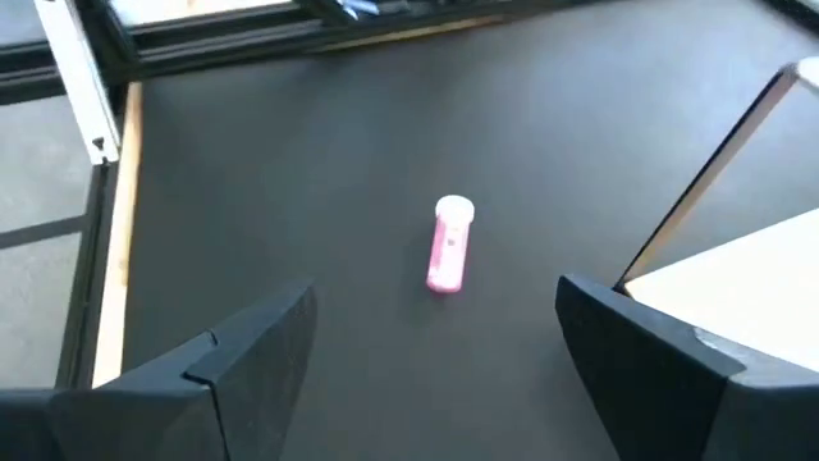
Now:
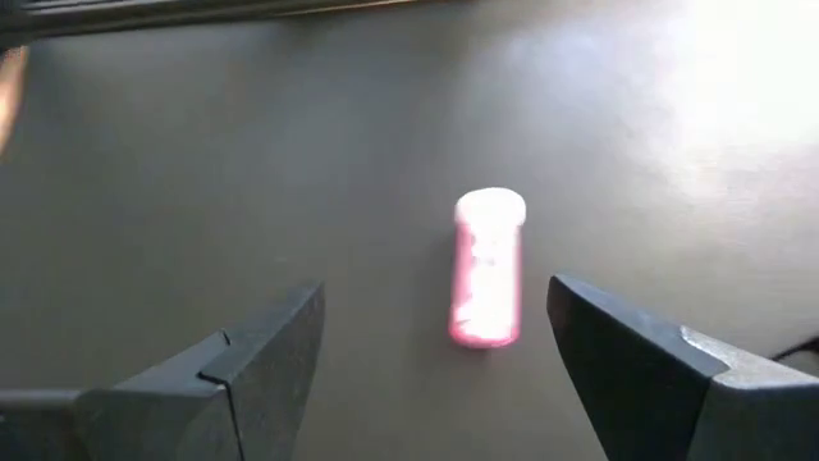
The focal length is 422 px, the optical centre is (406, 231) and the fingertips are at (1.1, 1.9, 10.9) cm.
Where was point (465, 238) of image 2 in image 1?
[440, 226]
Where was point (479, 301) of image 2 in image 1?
[443, 265]
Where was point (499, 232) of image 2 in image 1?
[459, 224]
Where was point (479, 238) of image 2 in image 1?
[447, 227]
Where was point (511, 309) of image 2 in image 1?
[461, 271]
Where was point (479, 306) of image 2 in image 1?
[443, 268]
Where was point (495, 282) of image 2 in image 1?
[454, 254]
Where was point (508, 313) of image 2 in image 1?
[459, 273]
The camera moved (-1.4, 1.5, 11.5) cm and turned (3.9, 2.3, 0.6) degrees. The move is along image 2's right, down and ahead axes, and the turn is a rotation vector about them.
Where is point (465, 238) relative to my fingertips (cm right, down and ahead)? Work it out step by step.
Same point in image 1: (440, 226)
Lens distortion: small
Corrected for the turn = (440, 226) rotated by (-3.9, -2.3, -0.6) degrees = (423, 254)
Shift in x = 423 − 465 = -42 px
Pixels from centre = 423 − 406 = 17 px
Depth = (focal length × move right − pixels from centre × move ahead) ÷ shift = (422 × (-1.4) − 17 × 11.5) ÷ (-42) = (-590.8 − 195.5) ÷ (-42) = -786.3 ÷ (-42) = 18.7 cm
Right of the camera = (x − centre x) × depth ÷ focal length = (465 − 406) × 18.7 ÷ 422 = 2.6 cm
Down from the camera = (y − centre y) × depth ÷ focal length = (238 − 231) × 18.7 ÷ 422 = 0.3 cm
From the fingertips = (right, down, depth) − fingertips = (2.6, 0.3, 18.7) − (1.1, 1.9, 10.9) = (1.5, -1.6, 7.8) cm
Between the fingers? no
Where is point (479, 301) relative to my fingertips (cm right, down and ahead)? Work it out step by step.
Same point in image 1: (443, 265)
Lens distortion: small
Corrected for the turn = (443, 265) rotated by (-3.9, -2.3, -0.6) degrees = (427, 294)
Shift in x = 427 − 479 = -52 px
Pixels from centre = 427 − 406 = 21 px
Depth = (focal length × move right − pixels from centre × move ahead) ÷ shift = (422 × (-1.4) − 21 × 11.5) ÷ (-52) = (-590.8 − 241.5) ÷ (-52) = -832.3 ÷ (-52) = 16.0 cm
Right of the camera = (x − centre x) × depth ÷ focal length = (479 − 406) × 16.0 ÷ 422 = 2.8 cm
Down from the camera = (y − centre y) × depth ÷ focal length = (301 − 231) × 16.0 ÷ 422 = 2.7 cm
From the fingertips = (right, down, depth) − fingertips = (2.8, 2.7, 16.0) − (1.1, 1.9, 10.9) = (1.7, 0.8, 5.1) cm
Between the fingers? no
